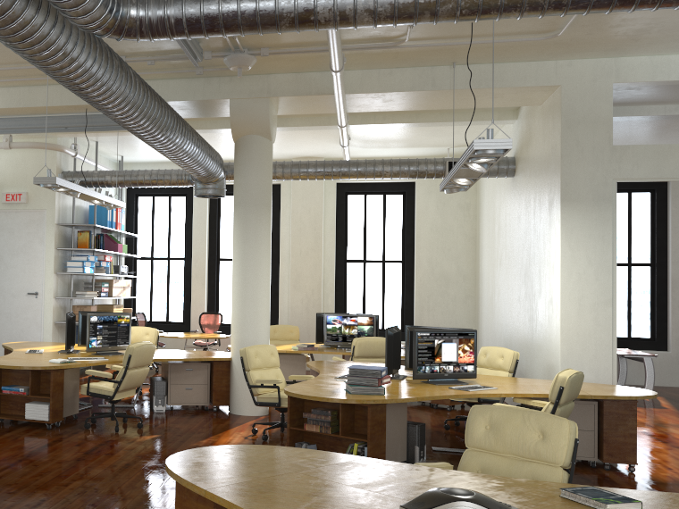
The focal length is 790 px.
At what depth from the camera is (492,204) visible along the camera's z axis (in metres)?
15.1

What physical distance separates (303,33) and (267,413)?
16.1 feet

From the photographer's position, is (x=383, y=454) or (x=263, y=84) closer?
(x=383, y=454)

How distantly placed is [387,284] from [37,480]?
19.1m

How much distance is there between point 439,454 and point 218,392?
321cm

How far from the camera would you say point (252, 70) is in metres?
10.1

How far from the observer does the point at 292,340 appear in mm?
14611

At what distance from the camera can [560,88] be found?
10246 millimetres

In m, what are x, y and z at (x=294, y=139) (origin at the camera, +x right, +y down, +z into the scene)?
(-0.83, -2.12, 14.90)

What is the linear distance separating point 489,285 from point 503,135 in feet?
9.24

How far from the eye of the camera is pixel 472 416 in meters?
5.06

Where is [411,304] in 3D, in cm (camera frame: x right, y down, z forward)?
(142, 104, 1722)

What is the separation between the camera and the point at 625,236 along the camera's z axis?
26140 mm

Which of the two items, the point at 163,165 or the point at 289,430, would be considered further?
the point at 163,165

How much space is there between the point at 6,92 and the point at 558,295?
24.9 ft

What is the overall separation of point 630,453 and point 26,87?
8368 millimetres

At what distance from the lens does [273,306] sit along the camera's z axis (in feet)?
56.7

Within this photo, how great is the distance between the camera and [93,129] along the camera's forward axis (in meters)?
10.9

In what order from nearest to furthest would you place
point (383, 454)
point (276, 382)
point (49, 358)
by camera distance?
point (383, 454)
point (276, 382)
point (49, 358)

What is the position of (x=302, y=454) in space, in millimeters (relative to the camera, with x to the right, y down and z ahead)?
(-208, 1130, 4541)

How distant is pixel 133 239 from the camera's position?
17439 mm

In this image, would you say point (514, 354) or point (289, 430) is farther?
point (514, 354)

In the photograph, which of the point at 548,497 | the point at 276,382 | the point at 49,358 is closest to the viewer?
the point at 548,497
